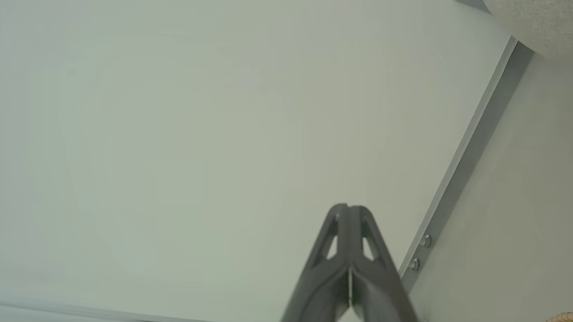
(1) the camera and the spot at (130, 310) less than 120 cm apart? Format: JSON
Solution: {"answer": true}
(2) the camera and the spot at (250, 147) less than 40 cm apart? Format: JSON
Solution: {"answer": false}
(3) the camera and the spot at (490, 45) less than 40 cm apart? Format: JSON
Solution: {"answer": false}
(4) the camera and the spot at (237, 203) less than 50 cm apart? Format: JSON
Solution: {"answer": false}
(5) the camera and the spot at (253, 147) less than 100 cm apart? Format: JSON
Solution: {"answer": true}
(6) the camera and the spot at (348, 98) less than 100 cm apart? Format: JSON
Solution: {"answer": true}
